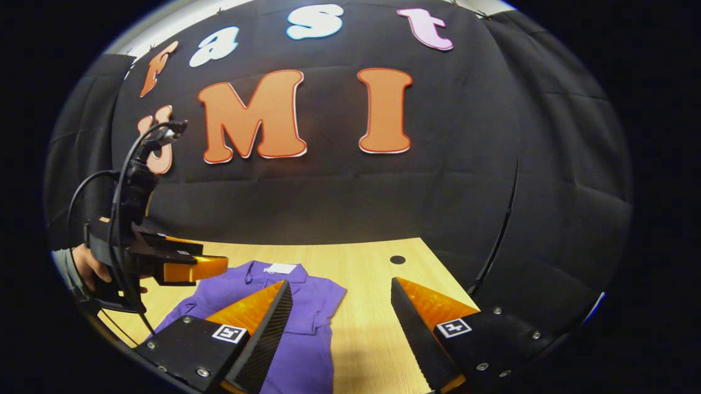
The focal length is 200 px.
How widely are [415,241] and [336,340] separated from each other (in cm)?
54.6

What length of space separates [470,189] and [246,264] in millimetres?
827

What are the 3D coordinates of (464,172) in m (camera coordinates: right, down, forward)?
(0.403, -0.099, 0.622)

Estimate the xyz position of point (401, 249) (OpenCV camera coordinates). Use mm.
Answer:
(189, 217, 699)

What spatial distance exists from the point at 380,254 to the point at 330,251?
178mm

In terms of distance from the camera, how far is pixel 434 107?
521mm

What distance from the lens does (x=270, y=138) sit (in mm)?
528

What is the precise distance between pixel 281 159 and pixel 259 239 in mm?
374

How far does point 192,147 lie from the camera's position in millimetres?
506

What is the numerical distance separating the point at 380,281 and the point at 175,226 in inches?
34.57

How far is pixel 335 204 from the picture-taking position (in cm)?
65.9

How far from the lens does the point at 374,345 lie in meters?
0.290

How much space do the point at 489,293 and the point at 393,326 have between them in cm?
76.3

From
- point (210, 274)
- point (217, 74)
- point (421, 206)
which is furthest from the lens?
point (421, 206)

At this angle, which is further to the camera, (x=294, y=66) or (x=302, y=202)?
(x=302, y=202)

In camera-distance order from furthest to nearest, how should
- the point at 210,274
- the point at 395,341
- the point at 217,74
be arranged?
the point at 217,74 → the point at 395,341 → the point at 210,274

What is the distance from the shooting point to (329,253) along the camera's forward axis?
68.4cm

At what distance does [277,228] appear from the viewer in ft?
2.250

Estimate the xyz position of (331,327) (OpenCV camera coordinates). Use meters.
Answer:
(-0.034, 0.319, 0.346)

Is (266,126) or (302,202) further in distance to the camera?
(302,202)

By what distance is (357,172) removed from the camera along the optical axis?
1.997ft

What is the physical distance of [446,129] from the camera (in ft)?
1.828

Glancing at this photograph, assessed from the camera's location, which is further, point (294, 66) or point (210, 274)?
point (294, 66)
